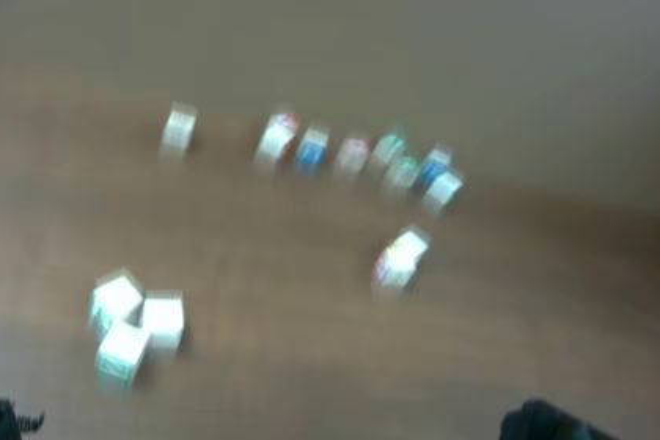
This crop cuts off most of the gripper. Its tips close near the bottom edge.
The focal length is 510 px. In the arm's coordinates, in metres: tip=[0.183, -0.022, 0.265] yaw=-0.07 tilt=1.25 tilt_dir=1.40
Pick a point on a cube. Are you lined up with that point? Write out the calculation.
Cube: at (164, 321)
Going straight down, the gripper lands: below the image
Error right in the image ≈ -0.011 m
Error up in the image ≈ 0.200 m
Image right, in the arm's axes = (cos(yaw), sin(yaw)) = (cos(-0.07), sin(-0.07)) = (0.998, -0.070)
Image up, in the arm's axes = (-sin(yaw), cos(yaw)) = (0.070, 0.998)
Move = error right × image right + error up × image up = -0.011 × (0.998, -0.070) + 0.200 × (0.070, 0.998) = (0.003, 0.200) m
Target = tip + move = (0.183, -0.022) + (0.003, 0.200) = (0.186, 0.178) m
Distance to move = √(0.003² + 0.200²) = 0.200 m
Lined up (within 0.02 m)? 0.200 ≥ 0.02, so no
